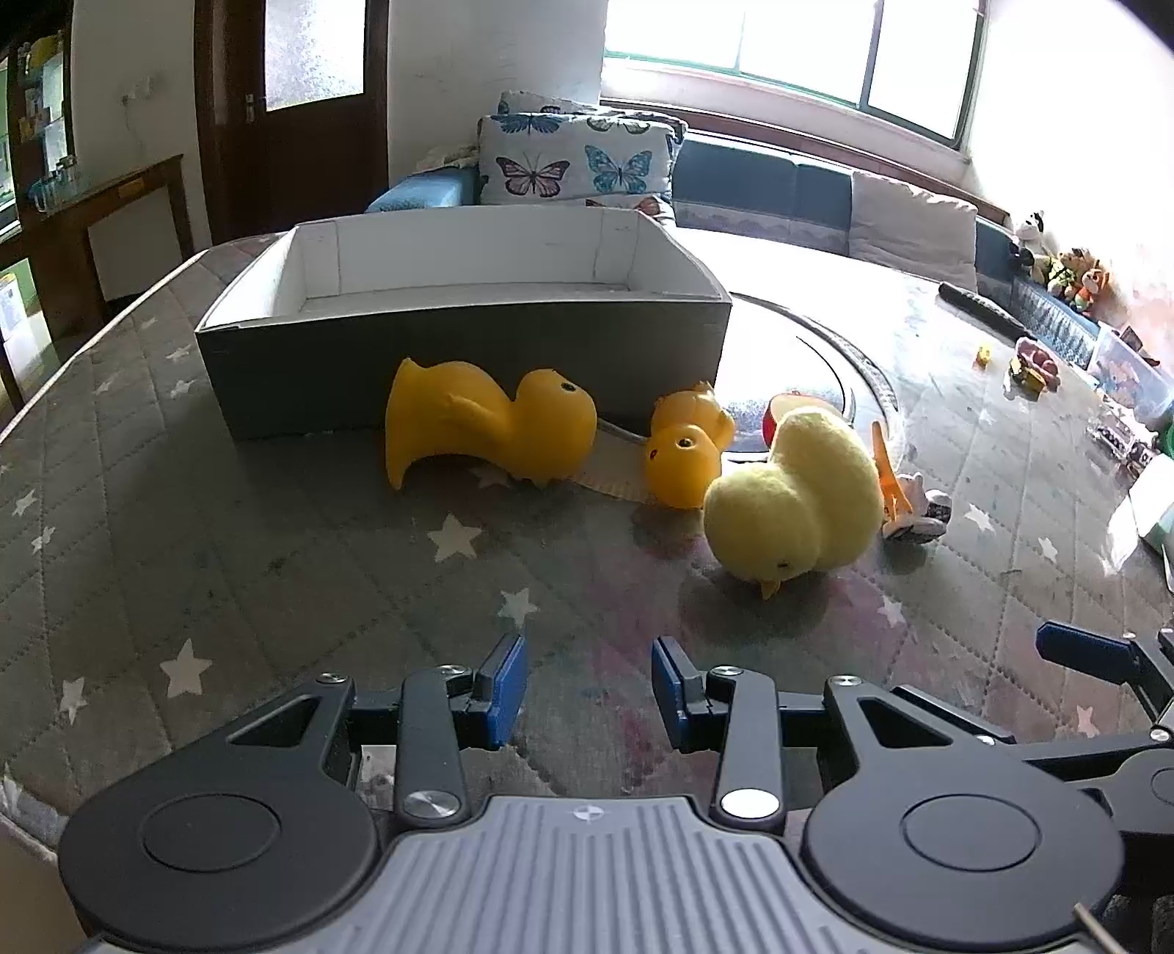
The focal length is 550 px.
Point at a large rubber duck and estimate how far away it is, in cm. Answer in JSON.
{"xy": [489, 428], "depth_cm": 22.0}
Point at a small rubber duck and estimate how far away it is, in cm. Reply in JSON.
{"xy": [687, 454], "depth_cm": 22.3}
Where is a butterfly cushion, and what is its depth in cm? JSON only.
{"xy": [572, 165], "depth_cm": 139.6}
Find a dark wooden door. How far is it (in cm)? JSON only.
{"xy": [293, 110], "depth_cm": 153.9}
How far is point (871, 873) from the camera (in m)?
0.045
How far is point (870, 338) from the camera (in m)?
0.430
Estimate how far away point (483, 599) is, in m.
0.205
